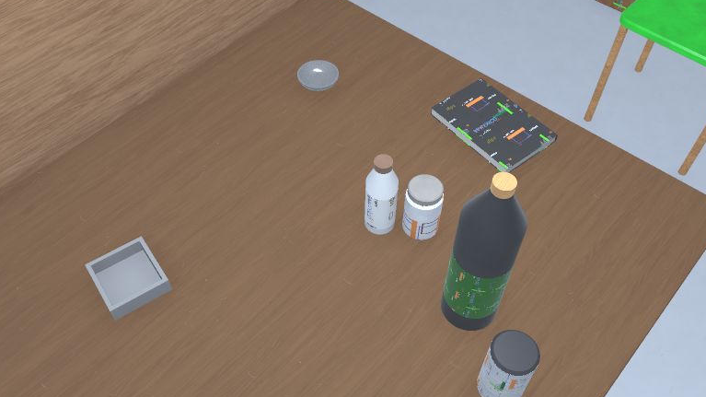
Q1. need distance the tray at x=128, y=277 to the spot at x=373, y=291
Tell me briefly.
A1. Taking depth into account, the tray at x=128, y=277 and the spot at x=373, y=291 are 40.1 cm apart.

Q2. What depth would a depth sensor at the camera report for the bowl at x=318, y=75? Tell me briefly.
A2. The z-distance from the camera to the bowl at x=318, y=75 is 139.3 cm.

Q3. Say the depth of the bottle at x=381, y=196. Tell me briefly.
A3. Relative to the camera, the bottle at x=381, y=196 sits at a depth of 106.7 cm.

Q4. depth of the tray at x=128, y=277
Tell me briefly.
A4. Measured from the camera, the tray at x=128, y=277 is 108.9 cm away.

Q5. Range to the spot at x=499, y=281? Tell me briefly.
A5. Seen from the camera, the spot at x=499, y=281 lies at a depth of 92.9 cm.

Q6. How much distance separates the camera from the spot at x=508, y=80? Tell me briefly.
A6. The z-distance from the camera to the spot at x=508, y=80 is 265.3 cm.

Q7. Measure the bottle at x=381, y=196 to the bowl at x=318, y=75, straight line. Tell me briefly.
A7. The 3D distance between the bottle at x=381, y=196 and the bowl at x=318, y=75 comes to 43.0 cm.

